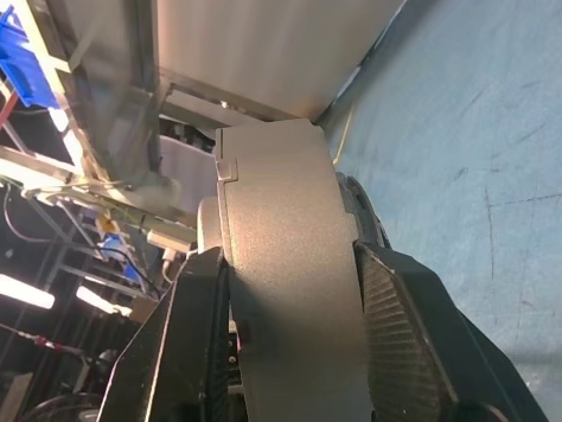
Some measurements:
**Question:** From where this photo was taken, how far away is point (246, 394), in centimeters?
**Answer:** 9.5 centimeters

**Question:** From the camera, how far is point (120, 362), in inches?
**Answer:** 2.6 inches

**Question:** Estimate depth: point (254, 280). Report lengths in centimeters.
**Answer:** 9.2 centimeters

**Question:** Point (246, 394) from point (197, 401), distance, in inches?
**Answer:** 1.4 inches

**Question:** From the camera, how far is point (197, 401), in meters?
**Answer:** 0.061 meters

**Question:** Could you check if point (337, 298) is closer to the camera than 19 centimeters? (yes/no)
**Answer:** yes

